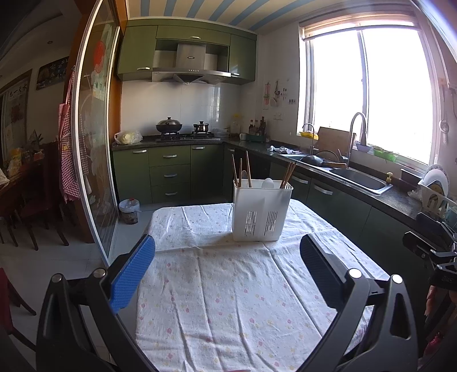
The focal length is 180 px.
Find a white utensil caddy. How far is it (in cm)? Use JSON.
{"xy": [261, 212], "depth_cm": 42.3}
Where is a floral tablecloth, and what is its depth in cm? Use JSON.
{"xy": [228, 300], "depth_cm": 28.1}
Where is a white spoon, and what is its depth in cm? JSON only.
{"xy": [268, 183], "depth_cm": 44.7}
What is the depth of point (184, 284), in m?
0.310
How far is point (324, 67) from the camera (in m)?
1.257
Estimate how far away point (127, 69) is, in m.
1.400
